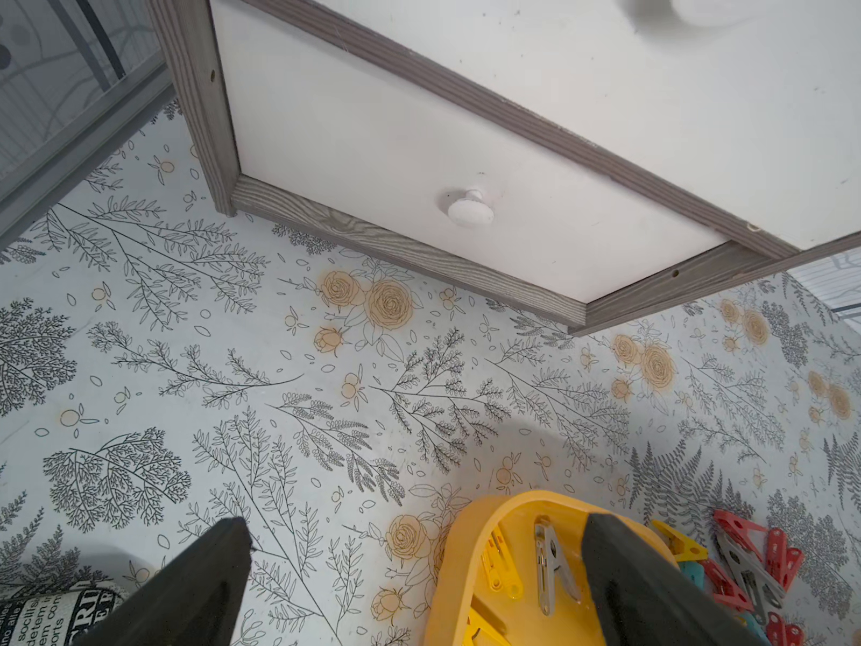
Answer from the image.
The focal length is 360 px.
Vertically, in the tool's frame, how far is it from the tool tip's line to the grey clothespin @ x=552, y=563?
down 0.182 metres
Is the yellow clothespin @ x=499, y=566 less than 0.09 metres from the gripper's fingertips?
no
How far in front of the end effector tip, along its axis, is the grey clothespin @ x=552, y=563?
0.104 metres
